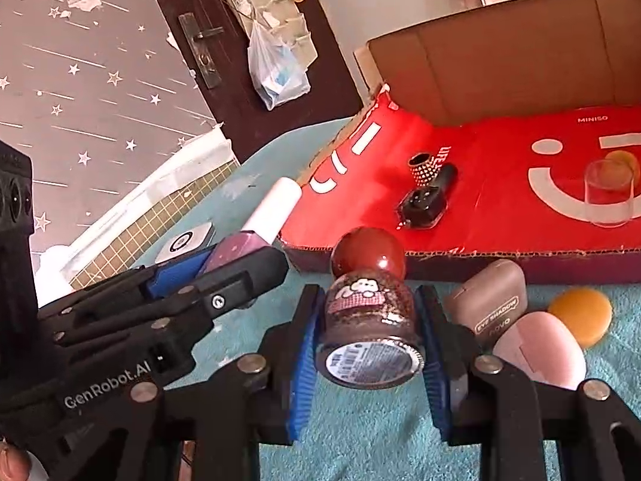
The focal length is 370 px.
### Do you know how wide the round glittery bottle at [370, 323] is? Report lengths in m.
About 0.027 m

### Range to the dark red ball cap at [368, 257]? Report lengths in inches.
About 4.7 in

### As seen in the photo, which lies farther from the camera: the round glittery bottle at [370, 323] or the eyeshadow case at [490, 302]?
The eyeshadow case

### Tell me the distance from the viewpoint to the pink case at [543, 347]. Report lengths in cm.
About 14.8 cm

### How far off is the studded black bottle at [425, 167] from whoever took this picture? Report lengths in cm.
About 33.9 cm

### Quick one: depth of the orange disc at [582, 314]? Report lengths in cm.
About 16.4 cm

